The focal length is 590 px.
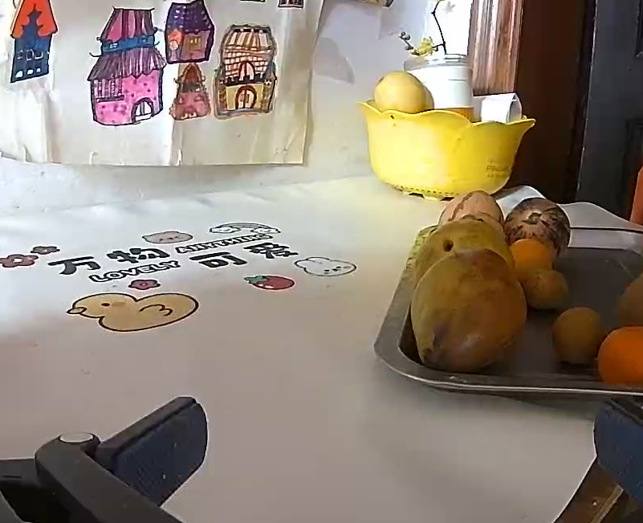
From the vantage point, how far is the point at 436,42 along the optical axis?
2.510ft

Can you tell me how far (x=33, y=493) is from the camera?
0.078 m

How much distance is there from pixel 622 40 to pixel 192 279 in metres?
0.812

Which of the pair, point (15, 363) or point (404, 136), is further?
point (404, 136)

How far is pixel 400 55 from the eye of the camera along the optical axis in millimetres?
780

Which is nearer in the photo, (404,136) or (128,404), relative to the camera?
(128,404)

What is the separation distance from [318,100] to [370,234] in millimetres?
268

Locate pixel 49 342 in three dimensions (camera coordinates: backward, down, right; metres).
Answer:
(-0.267, 0.038, -0.132)

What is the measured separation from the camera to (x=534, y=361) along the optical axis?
0.268 meters

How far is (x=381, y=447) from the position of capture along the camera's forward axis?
0.206 m

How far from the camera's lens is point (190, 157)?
59.5 cm

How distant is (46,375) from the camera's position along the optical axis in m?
0.238

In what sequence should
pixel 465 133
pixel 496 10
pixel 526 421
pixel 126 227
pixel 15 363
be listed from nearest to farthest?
pixel 526 421 → pixel 15 363 → pixel 126 227 → pixel 465 133 → pixel 496 10

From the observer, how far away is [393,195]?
26.62 inches

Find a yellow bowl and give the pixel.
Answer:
(441,151)

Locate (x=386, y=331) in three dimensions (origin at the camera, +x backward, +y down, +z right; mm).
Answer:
(-273, 32, 30)

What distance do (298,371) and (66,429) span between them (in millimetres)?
105

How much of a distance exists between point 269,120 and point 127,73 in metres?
0.183
